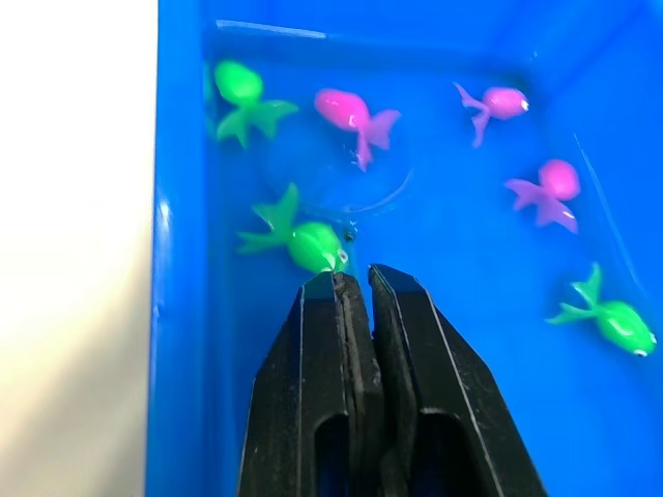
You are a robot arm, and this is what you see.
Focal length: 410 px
nearer of the pink fish seen at (350, 110) and the green fish seen at (310, 243):
the green fish
nearer of the point at (267, 195) and the point at (418, 416):
the point at (418, 416)
nearer of the point at (90, 414) and the point at (169, 17):
the point at (169, 17)
nearer of the point at (261, 116) and the point at (470, 55):
the point at (261, 116)
the point at (631, 322) observed depth:
0.17 metres
